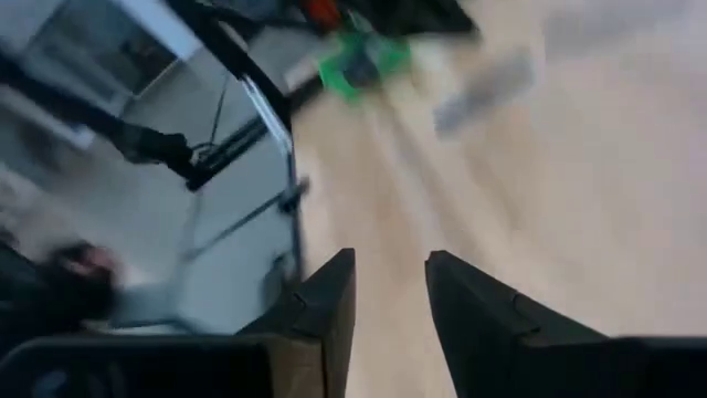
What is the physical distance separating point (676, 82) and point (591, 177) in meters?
0.10

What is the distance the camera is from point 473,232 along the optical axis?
32.5 cm

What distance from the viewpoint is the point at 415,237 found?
1.183 feet

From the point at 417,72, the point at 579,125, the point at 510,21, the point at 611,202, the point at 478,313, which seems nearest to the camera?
the point at 478,313

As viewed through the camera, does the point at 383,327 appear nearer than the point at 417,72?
Yes

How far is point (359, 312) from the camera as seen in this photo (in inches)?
13.89

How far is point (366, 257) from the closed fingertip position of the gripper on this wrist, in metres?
0.28

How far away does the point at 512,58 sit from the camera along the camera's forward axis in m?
0.41

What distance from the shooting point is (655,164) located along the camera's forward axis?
0.26m

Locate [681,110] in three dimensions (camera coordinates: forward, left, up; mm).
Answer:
(272, -248, 71)

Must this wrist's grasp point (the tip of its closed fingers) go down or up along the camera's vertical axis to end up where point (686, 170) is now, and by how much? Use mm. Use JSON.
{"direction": "up", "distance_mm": 41}

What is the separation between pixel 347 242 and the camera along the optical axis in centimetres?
41.5

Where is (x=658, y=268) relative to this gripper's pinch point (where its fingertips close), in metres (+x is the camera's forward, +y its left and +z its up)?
(0.122, -0.186, -0.024)

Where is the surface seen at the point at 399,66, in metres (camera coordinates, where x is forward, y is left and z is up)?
(0.547, -0.068, 0.206)

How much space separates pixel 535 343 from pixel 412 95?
1.532 ft

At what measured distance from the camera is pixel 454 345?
8.5 cm

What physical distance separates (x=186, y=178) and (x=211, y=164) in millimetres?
58

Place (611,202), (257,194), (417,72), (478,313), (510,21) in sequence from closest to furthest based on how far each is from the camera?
(478,313), (611,202), (510,21), (417,72), (257,194)

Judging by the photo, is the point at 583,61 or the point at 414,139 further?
the point at 414,139

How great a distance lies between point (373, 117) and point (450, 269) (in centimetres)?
44.7

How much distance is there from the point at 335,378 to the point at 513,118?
1.172ft

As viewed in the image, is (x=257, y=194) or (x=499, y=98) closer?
(x=499, y=98)

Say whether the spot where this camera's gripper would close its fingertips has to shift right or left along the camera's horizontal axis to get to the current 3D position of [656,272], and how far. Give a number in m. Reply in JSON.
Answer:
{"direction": "right", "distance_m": 0.184}

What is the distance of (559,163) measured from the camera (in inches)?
12.20

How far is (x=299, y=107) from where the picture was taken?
687 millimetres

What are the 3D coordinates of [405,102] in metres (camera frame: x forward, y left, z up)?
(0.490, -0.070, 0.136)

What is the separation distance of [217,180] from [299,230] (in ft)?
1.15
